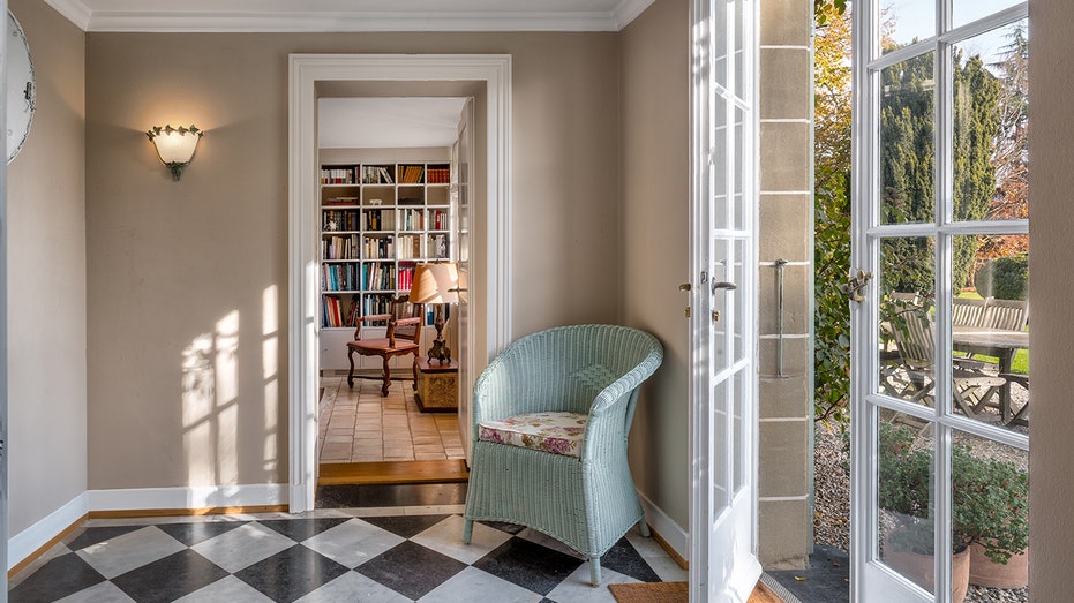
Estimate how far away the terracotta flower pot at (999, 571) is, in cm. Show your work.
Opposite edges: (970, 566), (1028, 566)
Real span ≈ 11.5 cm
Apparent span = 1028 - 970 = 58 px
Focal length ≈ 770 px
Depth = focal length * real span / apparent span = 770 * 11.5 / 58 = 152.7 cm
